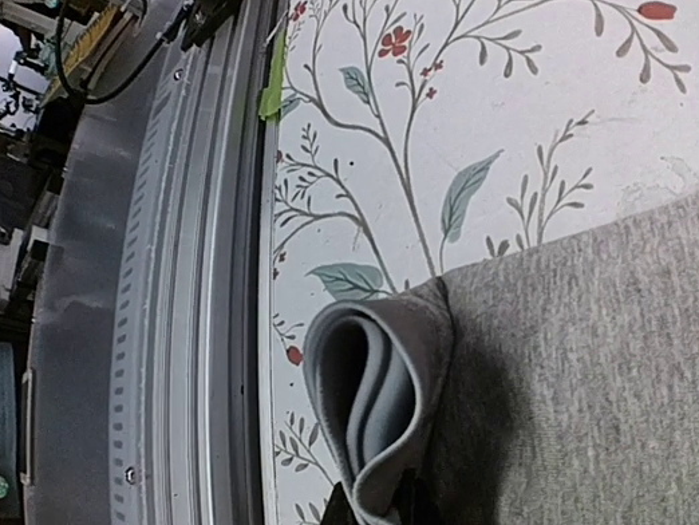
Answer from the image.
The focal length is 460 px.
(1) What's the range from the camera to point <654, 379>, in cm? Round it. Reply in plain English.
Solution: From the viewpoint of this photo, point <654, 379> is 7 centimetres away.
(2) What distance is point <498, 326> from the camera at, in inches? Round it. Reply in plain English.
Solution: The depth of point <498, 326> is 4 inches.
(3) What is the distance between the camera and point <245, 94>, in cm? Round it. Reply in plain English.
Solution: The camera sees point <245, 94> at a depth of 25 centimetres.
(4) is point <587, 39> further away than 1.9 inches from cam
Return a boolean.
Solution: True
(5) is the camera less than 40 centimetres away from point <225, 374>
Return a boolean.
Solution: True
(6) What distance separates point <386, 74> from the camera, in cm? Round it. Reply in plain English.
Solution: Point <386, 74> sits 16 centimetres from the camera.
